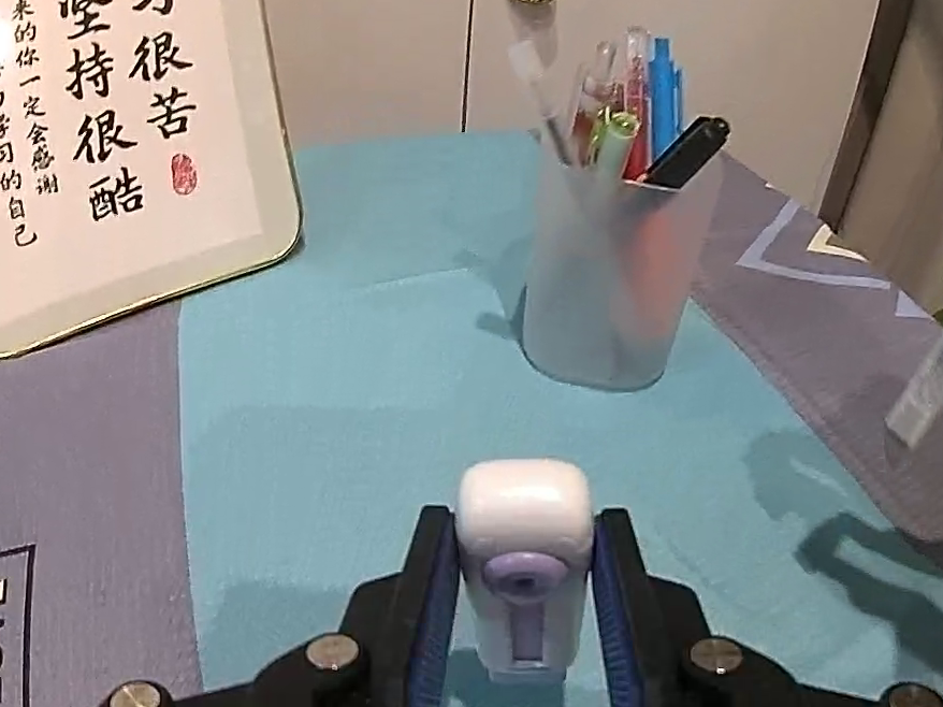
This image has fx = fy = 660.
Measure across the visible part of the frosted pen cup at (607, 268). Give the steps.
Real size ≈ 6.5 cm
Endpoints: (530, 260), (694, 278)
Size in pixels = √((694 - 530)² + (278 - 260)²) = 165 px
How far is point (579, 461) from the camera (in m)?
0.24
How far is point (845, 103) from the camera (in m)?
0.79
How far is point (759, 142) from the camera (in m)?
0.79
